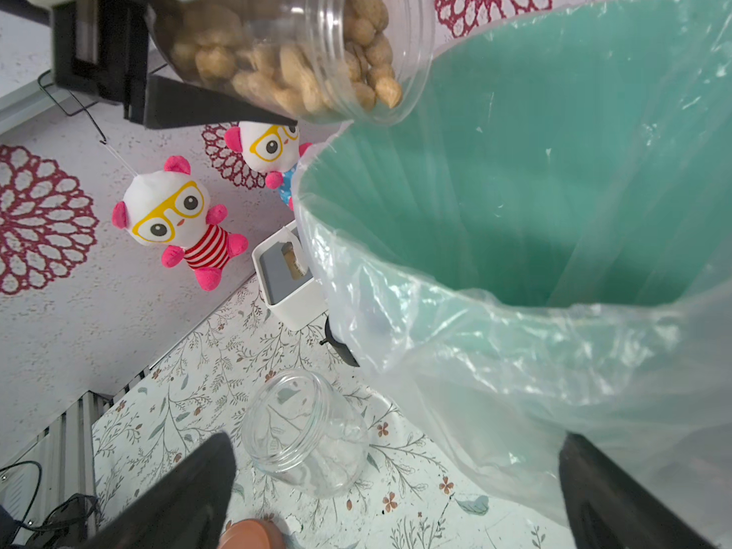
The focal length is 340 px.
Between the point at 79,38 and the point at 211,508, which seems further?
the point at 79,38

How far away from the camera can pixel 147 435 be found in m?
0.521

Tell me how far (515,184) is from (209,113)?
0.760 ft

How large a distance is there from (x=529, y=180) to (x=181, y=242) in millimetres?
531

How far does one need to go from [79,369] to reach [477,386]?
2.567 feet

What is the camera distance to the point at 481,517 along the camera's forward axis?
274 mm

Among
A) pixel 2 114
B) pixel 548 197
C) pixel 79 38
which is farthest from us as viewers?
pixel 2 114

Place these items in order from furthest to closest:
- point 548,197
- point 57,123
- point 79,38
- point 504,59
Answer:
1. point 57,123
2. point 548,197
3. point 504,59
4. point 79,38

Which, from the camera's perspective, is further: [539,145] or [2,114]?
[2,114]

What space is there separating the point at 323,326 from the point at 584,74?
0.411m

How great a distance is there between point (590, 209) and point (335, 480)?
323 millimetres

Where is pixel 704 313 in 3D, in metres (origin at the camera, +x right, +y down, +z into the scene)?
(0.070, 0.007, 0.062)

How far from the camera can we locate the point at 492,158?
268 millimetres

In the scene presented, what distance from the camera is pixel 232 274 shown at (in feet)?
2.210

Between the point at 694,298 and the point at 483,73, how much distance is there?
23.4 cm

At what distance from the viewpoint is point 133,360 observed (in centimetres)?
69.7

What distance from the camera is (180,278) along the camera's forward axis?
69.5cm

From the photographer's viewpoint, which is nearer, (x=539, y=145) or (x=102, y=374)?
(x=539, y=145)

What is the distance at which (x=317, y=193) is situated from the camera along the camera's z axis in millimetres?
189

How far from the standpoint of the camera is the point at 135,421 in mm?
554

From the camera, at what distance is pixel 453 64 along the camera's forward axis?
239 millimetres

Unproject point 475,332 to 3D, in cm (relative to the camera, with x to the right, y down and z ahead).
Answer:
(3.0, 1.5, 8.9)

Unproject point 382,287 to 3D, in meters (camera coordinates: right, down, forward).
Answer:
(0.006, 0.004, 0.111)
